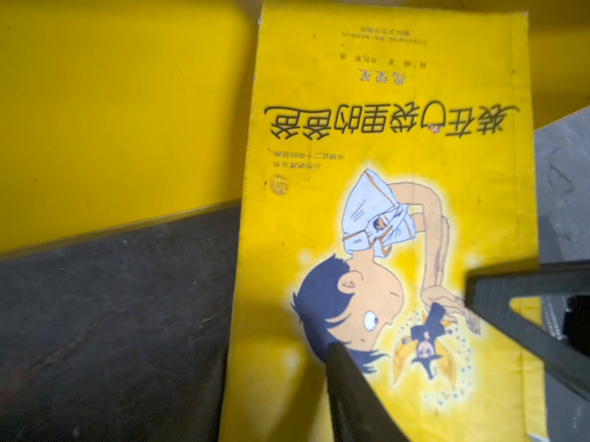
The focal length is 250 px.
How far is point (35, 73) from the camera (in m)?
0.108
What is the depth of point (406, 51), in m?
0.116
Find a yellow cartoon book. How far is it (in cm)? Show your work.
Pixel: (389, 183)
Edge pixels: (241, 220), (536, 222)
Size in pixels = √((536 - 241)² + (222 - 220)²) = 295 px
Physical size ≈ 12.7 cm
Distance = focal length × physical size / size in pixels = 250 × 12.7 / 295 = 10.8 cm
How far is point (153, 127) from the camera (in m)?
0.121
